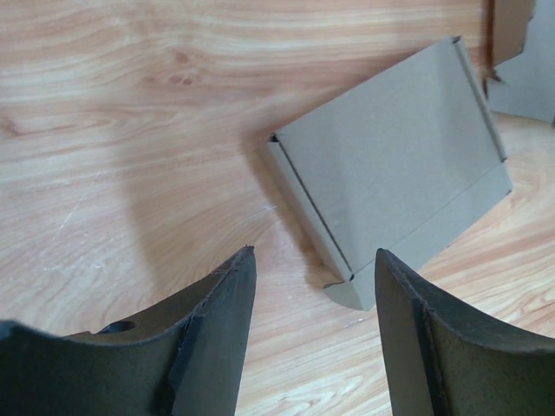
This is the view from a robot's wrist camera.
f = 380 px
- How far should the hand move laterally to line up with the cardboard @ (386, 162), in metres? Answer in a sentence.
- To line the gripper up with the cardboard @ (386, 162), it needs to move 0.037 m right.
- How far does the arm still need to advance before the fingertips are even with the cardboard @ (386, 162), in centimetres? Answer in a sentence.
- The approach depth from the fingertips to the cardboard @ (386, 162) is about 6.5 cm.
